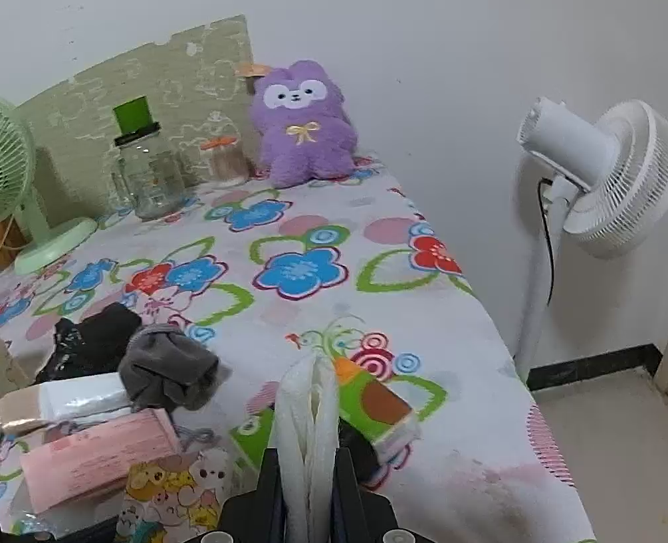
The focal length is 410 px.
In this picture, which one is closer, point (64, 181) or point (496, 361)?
point (496, 361)

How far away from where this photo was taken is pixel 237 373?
24.6 cm

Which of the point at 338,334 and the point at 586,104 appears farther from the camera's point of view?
the point at 586,104

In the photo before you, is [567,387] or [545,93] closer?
[545,93]

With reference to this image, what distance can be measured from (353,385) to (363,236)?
21.9 centimetres

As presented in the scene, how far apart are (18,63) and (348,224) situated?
0.71 metres

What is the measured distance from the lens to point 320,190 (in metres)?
0.54

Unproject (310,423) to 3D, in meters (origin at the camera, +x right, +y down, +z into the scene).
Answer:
(-0.006, 0.038, 0.098)

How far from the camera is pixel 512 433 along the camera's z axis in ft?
0.58

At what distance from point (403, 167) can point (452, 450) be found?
62.0 cm

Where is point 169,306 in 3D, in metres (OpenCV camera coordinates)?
(-0.144, 0.027, 0.338)

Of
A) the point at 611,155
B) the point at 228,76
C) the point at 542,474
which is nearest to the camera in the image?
the point at 542,474

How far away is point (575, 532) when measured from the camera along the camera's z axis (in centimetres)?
12.5

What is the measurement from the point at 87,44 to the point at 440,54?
60.4cm

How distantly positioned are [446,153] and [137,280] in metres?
0.57

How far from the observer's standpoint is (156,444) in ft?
0.63

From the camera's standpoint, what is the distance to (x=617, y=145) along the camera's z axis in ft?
1.69

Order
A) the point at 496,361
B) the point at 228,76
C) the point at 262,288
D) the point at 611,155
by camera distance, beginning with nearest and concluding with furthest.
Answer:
the point at 496,361, the point at 262,288, the point at 611,155, the point at 228,76

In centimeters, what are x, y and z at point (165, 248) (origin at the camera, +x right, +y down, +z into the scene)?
(-20.0, -3.3, 46.3)

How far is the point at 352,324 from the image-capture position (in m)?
0.27

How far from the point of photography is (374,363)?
0.778 feet

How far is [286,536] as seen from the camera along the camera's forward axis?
0.09 meters

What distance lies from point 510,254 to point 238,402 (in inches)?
29.58
